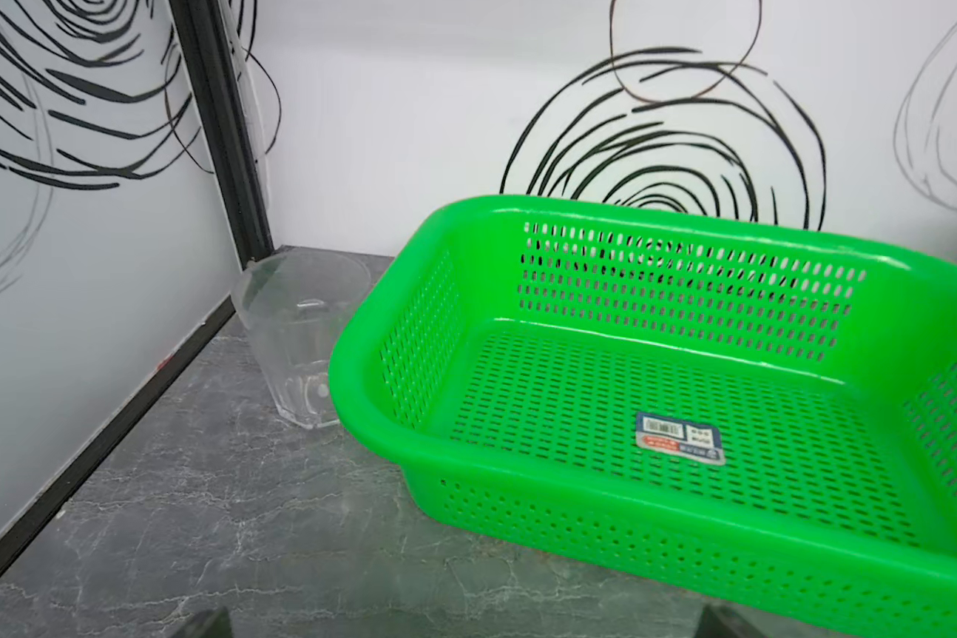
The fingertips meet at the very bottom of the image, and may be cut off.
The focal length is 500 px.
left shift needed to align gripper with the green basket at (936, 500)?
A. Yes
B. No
B.
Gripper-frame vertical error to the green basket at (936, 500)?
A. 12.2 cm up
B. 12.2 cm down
B.
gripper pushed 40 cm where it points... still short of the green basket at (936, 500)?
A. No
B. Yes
A.
